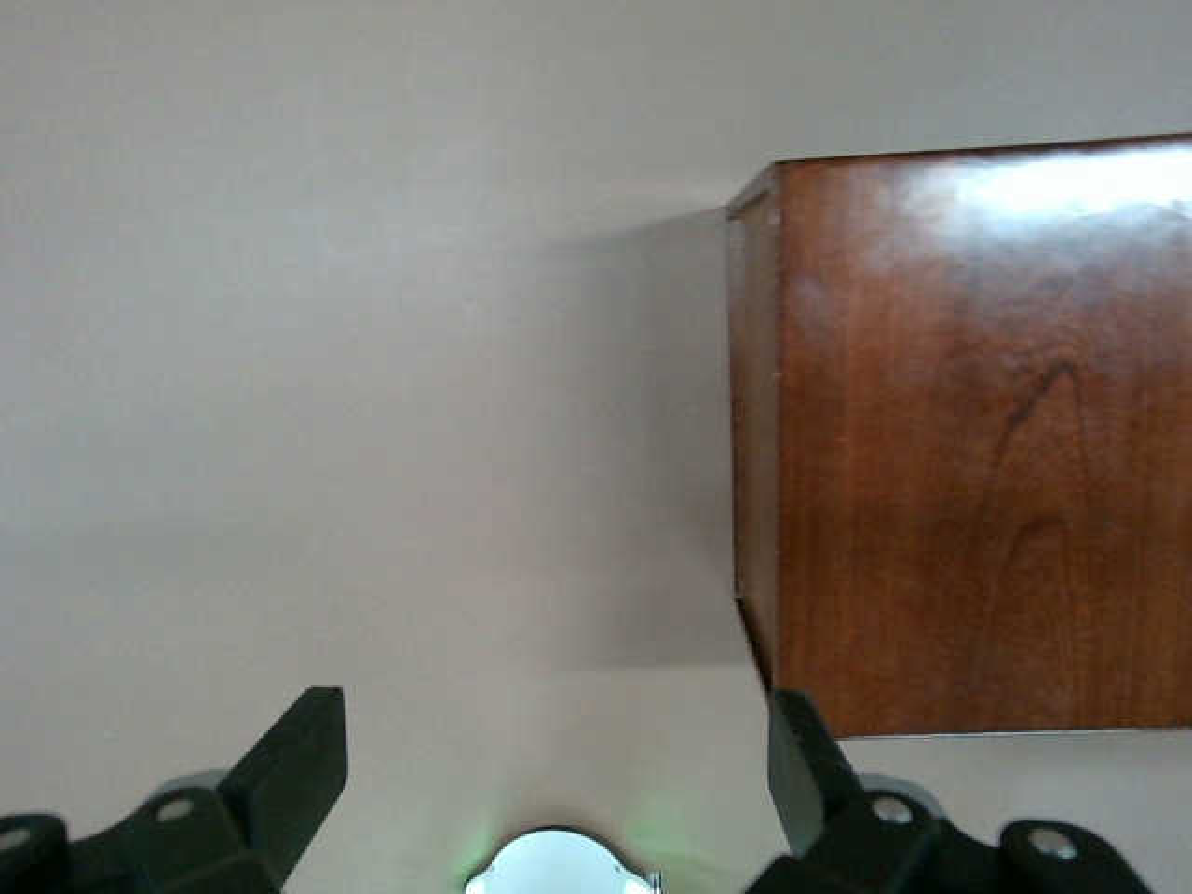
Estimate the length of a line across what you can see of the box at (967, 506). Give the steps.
True span ≈ 34.1 cm
Edges: (958, 152), (973, 731)
Span in pixels = sqrt((973 - 958)^2 + (731 - 152)^2) = 579 px
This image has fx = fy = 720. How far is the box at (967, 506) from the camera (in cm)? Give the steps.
Depth = focal length * true span / span in pixels = 720 * 34.1 / 579 = 42.4 cm
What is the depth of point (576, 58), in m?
0.569
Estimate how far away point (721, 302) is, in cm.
60.3
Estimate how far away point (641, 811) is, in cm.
71.2
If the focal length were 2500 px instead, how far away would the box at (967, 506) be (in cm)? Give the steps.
Depth = focal length * true span / span in pixels = 2500 * 34.1 / 579 = 147.2 cm
